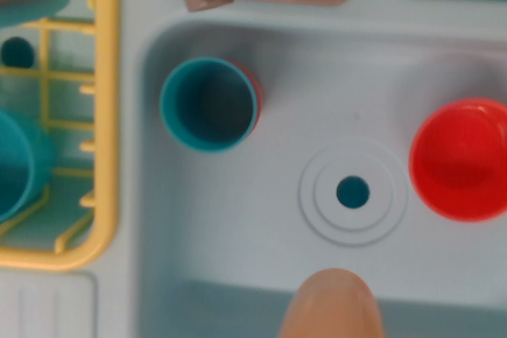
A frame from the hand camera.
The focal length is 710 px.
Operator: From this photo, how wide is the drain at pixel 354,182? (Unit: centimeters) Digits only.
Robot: 5.7
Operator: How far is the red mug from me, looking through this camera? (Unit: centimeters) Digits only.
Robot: 36.8
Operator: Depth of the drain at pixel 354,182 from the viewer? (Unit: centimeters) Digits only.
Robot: 37.9
